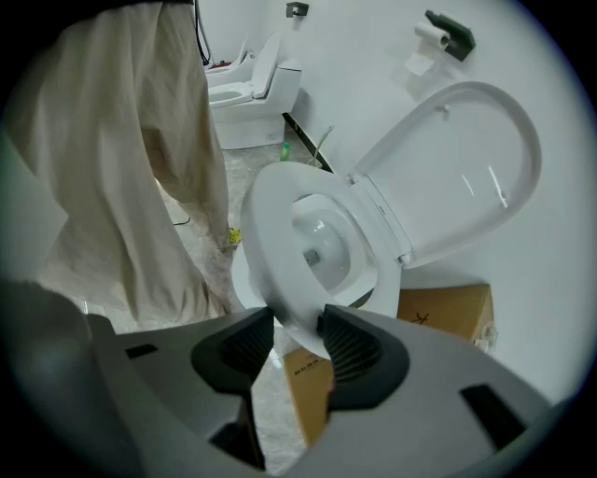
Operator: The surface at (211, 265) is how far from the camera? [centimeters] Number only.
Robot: 70.1
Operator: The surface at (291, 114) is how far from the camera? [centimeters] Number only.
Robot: 108.9
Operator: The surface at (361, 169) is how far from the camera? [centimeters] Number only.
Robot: 43.0
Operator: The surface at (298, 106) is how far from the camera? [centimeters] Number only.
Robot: 94.8
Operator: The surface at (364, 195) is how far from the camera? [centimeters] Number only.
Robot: 43.8
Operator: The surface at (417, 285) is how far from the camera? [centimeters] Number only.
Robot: 62.2
